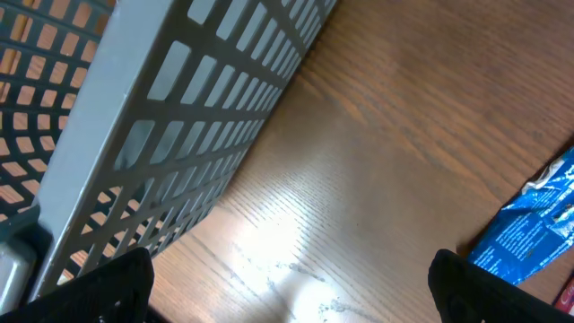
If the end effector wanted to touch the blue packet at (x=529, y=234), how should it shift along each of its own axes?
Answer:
230 mm right / 112 mm down / 147 mm forward
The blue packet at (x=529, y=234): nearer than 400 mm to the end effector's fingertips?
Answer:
yes
